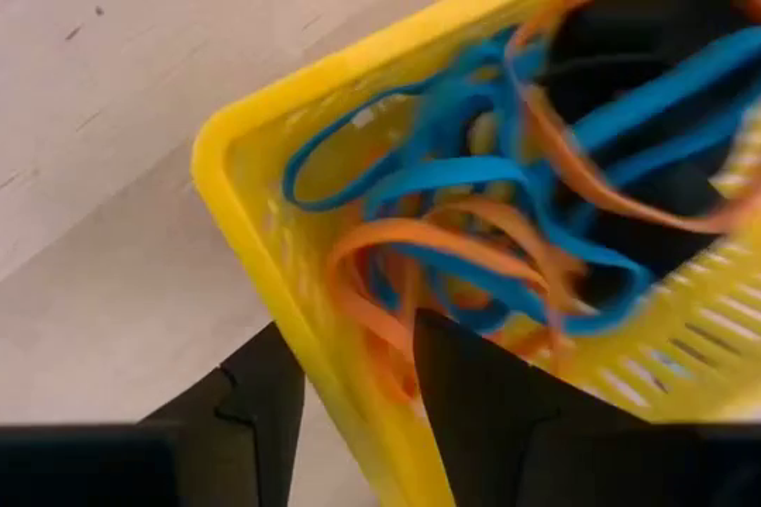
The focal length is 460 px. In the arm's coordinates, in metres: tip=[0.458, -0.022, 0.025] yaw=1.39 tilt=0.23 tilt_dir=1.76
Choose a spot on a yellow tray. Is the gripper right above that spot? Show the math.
Yellow tray: pixel (679, 366)
Going straight down, the gripper lands at: (362, 322)
Error right in the picture ≈ 0.086 m
Error up in the picture ≈ -0.016 m
Picture right, in the arm's axes = (cos(yaw), sin(yaw)) = (cos(1.39), sin(1.39)) = (0.180, 0.984)
Picture up, in the arm's axes = (-sin(yaw), cos(yaw)) = (-0.984, 0.180)
Move = error right × picture right + error up × picture up = 0.086 × (0.180, 0.984) + (-0.016) × (-0.984, 0.180) = (0.031, 0.082) m
New position = tip + move = (0.458, -0.022) + (0.031, 0.082) = (0.489, 0.060) m
Length of the move = √(0.031² + 0.082²) = 0.088 m
Lined up (within 0.02 m)? 0.088 ≥ 0.02, so no
